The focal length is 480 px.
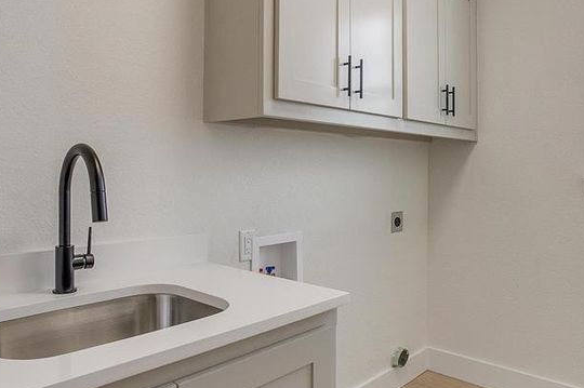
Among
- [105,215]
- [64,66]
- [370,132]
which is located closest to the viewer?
[105,215]

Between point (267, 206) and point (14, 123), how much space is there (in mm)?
935

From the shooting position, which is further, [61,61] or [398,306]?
[398,306]

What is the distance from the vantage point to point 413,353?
2779 millimetres

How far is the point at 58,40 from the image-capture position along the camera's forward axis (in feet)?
4.33

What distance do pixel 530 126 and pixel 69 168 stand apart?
2.22 meters

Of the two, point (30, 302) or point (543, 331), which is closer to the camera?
point (30, 302)

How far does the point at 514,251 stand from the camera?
2.56 m

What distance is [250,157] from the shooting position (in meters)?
1.83

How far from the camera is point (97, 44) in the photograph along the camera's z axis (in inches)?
55.0

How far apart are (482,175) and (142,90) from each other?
1929 millimetres

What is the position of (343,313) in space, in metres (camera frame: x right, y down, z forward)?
(0.24, 0.56, 2.27)

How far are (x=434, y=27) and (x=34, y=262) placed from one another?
1.93 metres

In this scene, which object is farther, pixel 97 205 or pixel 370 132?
pixel 370 132

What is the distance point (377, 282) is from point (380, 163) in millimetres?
618

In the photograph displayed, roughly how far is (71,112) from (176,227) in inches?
19.2

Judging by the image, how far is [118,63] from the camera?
144 cm

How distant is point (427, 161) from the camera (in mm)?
2868

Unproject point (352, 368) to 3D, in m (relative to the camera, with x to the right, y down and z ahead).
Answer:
(0.29, 0.84, 2.33)

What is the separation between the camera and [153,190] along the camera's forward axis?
1539mm

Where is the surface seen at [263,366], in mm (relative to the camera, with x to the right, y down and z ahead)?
(-62, 376, 1056)

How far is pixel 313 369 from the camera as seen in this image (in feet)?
3.93

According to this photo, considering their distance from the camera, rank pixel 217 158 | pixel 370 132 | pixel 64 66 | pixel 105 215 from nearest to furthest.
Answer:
pixel 105 215, pixel 64 66, pixel 217 158, pixel 370 132
